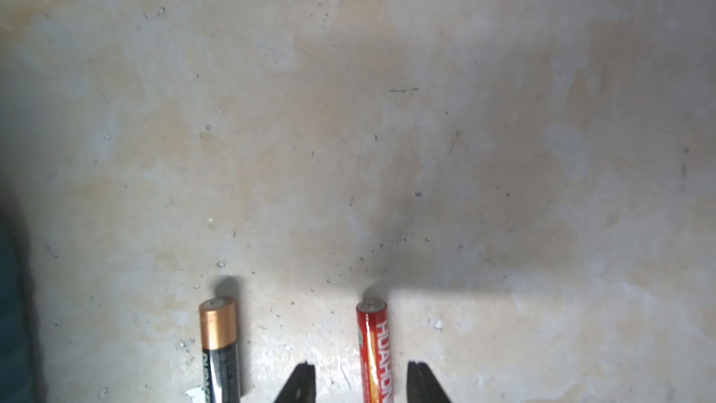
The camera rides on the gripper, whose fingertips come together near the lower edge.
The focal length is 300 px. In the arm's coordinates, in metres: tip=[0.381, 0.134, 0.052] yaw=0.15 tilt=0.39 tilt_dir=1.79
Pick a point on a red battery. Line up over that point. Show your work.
Red battery: pixel (372, 317)
Where the gripper would land: (360, 341)
Offset right in the image ≈ 0.005 m
Offset up in the image ≈ 0.009 m
Image right, in the arm's axes = (cos(yaw), sin(yaw)) = (cos(0.15), sin(0.15)) = (0.989, 0.149)
Image up, in the arm's axes = (-sin(yaw), cos(yaw)) = (-0.149, 0.989)
Move = offset right × image right + offset up × image up = 0.005 × (0.989, 0.149) + 0.009 × (-0.149, 0.989) = (0.004, 0.010) m
New position = tip + move = (0.381, 0.134) + (0.004, 0.010) = (0.385, 0.144) m
Length of the move = √(0.004² + 0.010²) = 0.011 m
Lined up before the move (within 0.02 m)? 0.011 < 0.02, so yes
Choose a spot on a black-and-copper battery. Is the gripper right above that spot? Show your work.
Black-and-copper battery: pixel (217, 310)
Where the gripper would land: (360, 341)
Offset right in the image ≈ -0.059 m
Offset up in the image ≈ 0.011 m
Image right, in the arm's axes = (cos(yaw), sin(yaw)) = (cos(0.15), sin(0.15)) = (0.989, 0.149)
Image up, in the arm's axes = (-sin(yaw), cos(yaw)) = (-0.149, 0.989)
Move = offset right × image right + offset up × image up = -0.059 × (0.989, 0.149) + 0.011 × (-0.149, 0.989) = (-0.060, 0.002) m
New position = tip + move = (0.381, 0.134) + (-0.060, 0.002) = (0.321, 0.136) m
Length of the move = √((-0.060)² + 0.002²) = 0.060 m
Lined up (within 0.02 m)? 0.060 ≥ 0.02, so no
